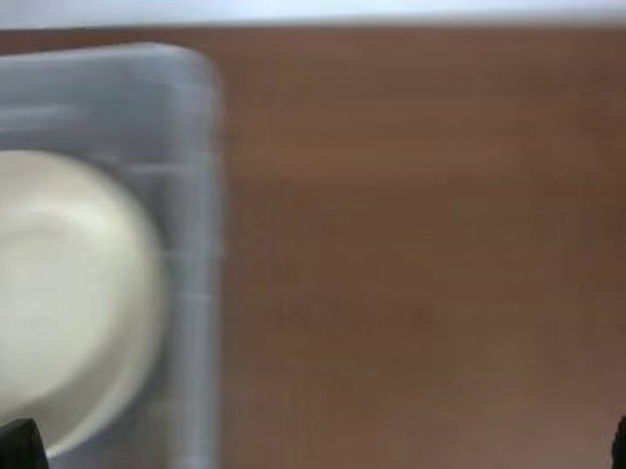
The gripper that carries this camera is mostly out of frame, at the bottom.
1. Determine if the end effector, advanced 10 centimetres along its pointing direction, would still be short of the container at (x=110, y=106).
yep
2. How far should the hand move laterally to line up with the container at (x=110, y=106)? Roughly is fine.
left 6 inches
